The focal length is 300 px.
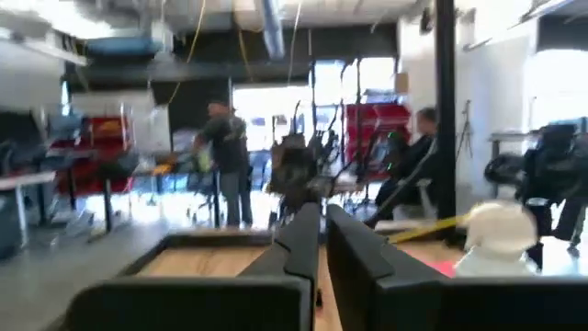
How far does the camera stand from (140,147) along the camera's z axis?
14.628 ft

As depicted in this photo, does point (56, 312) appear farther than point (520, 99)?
No

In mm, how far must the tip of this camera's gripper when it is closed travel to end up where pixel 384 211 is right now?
691

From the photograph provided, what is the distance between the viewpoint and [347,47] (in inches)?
181.20

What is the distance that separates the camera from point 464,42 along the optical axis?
149.85 inches

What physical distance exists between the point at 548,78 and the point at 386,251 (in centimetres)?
421.0

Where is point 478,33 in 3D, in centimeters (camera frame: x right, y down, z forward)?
(221.6, -164.6, 358.6)

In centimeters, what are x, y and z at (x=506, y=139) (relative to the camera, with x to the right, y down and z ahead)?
(224.1, -31.5, 313.9)

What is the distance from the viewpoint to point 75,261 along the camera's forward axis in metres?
3.058

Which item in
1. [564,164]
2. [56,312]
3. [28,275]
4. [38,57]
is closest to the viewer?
[564,164]

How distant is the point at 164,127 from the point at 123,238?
1.709 m

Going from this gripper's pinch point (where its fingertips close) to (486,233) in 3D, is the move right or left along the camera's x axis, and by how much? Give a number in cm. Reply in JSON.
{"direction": "right", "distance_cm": 13.6}

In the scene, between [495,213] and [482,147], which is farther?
[482,147]

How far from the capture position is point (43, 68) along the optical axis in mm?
4198

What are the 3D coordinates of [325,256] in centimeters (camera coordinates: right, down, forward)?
(6.7, 19.8, 67.6)

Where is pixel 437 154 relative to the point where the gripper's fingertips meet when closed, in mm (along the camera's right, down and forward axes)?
(336, -53, 616)

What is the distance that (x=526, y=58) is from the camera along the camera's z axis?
3.167m

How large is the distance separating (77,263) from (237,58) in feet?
11.236

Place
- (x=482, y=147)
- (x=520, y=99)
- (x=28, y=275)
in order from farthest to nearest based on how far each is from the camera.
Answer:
(x=482, y=147) → (x=520, y=99) → (x=28, y=275)

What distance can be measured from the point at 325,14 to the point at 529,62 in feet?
8.663

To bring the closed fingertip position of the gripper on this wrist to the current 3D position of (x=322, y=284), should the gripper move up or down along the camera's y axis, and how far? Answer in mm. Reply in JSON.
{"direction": "down", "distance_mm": 200}

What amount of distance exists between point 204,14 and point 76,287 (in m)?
3.728

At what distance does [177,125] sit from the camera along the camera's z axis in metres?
4.565

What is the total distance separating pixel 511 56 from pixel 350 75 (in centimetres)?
194.9

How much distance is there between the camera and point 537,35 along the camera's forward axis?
10.085ft

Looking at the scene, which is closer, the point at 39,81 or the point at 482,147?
the point at 482,147

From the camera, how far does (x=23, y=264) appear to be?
119.74 inches
